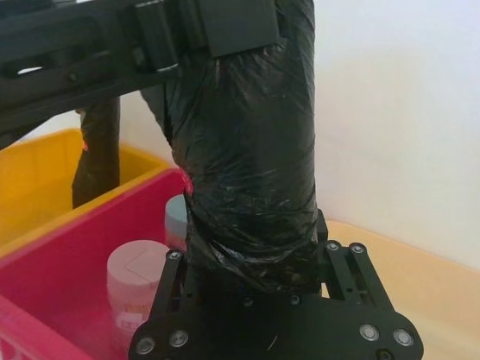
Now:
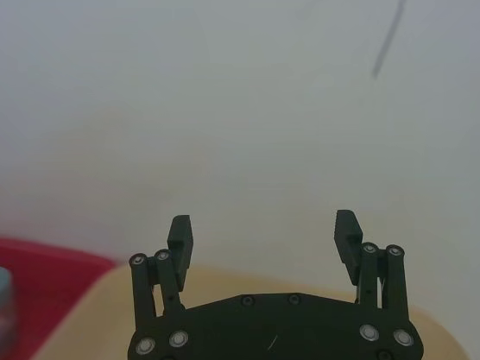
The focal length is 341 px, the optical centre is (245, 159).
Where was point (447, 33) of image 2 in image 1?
out of view
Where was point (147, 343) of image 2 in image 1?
on the gripper
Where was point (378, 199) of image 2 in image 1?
out of view
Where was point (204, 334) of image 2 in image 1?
on the gripper
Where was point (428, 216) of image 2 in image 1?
out of view
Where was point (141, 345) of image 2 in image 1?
on the gripper
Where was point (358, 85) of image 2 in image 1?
out of view
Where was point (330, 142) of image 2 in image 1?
out of view
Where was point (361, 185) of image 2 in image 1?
out of view
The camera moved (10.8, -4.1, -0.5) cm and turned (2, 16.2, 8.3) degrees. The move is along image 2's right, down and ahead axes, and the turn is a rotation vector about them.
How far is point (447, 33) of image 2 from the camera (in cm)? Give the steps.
Same point in image 1: out of view, so can't triangulate
Depth ≈ 22.3 cm
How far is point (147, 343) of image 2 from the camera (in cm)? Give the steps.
Same point in image 1: it moves with the camera, so can't triangulate
Depth ≈ 10.3 cm
